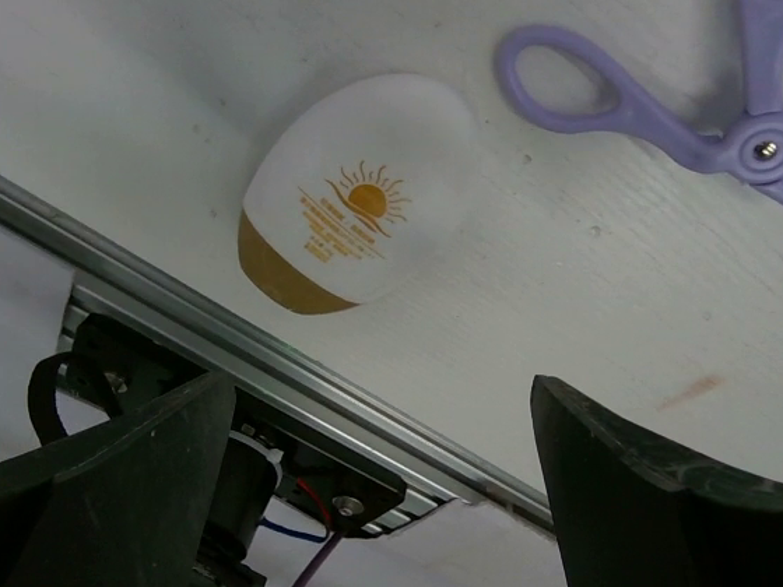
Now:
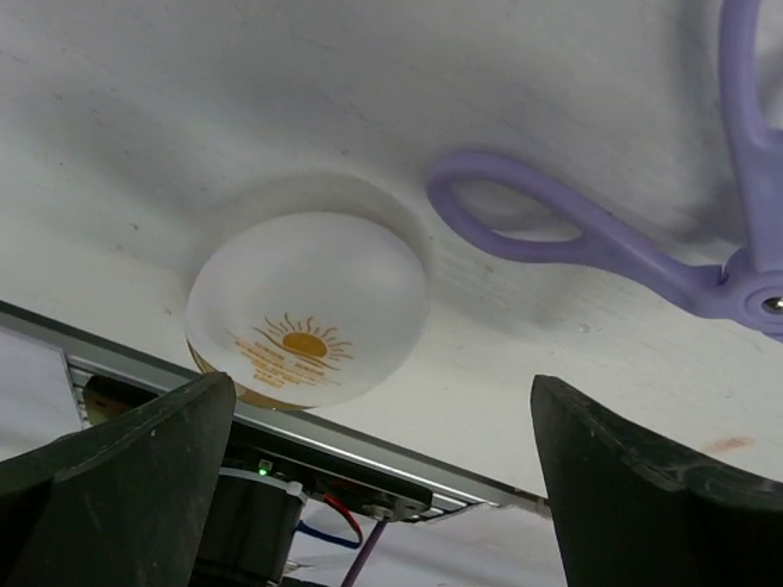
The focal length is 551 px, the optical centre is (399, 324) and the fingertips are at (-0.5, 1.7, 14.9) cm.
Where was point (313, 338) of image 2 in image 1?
[378, 192]
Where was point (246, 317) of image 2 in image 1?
[322, 169]
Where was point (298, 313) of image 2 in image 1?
[372, 162]
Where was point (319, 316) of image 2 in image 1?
[391, 165]
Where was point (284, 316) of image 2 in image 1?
[359, 165]
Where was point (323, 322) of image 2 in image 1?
[393, 172]
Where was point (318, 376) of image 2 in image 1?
[367, 245]
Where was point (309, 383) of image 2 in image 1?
[357, 255]
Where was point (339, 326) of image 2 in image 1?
[405, 178]
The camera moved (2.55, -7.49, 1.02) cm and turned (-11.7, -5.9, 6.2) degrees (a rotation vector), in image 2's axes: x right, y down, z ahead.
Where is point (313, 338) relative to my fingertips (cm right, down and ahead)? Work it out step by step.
Same point in image 1: (378, 192)
Lens distortion: small
Corrected for the turn = (378, 192) rotated by (11.7, 5.9, -6.2) degrees = (414, 65)
Disparity in y = 65 − 338 = -273 px
Pixels from centre = 65 − 324 = -259 px
Depth = (focal length × move down − pixels from centre × move ahead) ÷ disparity = (551 × (-7.49) − (-259) × 1.02) ÷ (-273) = (-4126.99 − (-264.18)) ÷ (-273) = -3862.81 ÷ (-273) = 14.1 cm
Right of the camera = (x − centre x) × depth ÷ focal length = (313 − 399) × 14.1 ÷ 551 = -2.2 cm
Down from the camera = (y − centre y) × depth ÷ focal length = (338 − 324) × 14.1 ÷ 551 = 0.4 cm
From the fingertips = (right, down, depth) − fingertips = (-2.2, 0.4, 14.1) − (-0.5, 1.7, 14.9) = (-1.7, -1.3, -0.8) cm
Is that point where the fingertips would close? maybe
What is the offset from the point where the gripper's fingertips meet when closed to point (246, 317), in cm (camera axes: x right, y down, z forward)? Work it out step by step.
Same point in image 1: (322, 169)
Lens distortion: small
Corrected for the turn = (322, 169) rotated by (11.7, 5.9, -6.2) degrees = (352, 48)
Disparity in y = 48 − 317 = -269 px
Pixels from centre = 48 − 324 = -276 px
Depth = (focal length × move down − pixels from centre × move ahead) ÷ disparity = (551 × (-7.49) − (-276) × 1.02) ÷ (-269) = (-4126.99 − (-281.52)) ÷ (-269) = -3845.47 ÷ (-269) = 14.3 cm
Right of the camera = (x − centre x) × depth ÷ focal length = (246 − 399) × 14.3 ÷ 551 = -4.0 cm
Down from the camera = (y − centre y) × depth ÷ focal length = (317 − 324) × 14.3 ÷ 551 = -0.2 cm
From the fingertips = (right, down, depth) − fingertips = (-4.0, -0.2, 14.3) − (-0.5, 1.7, 14.9) = (-3.5, -1.9, -0.6) cm
Is that point where the fingertips would close? maybe
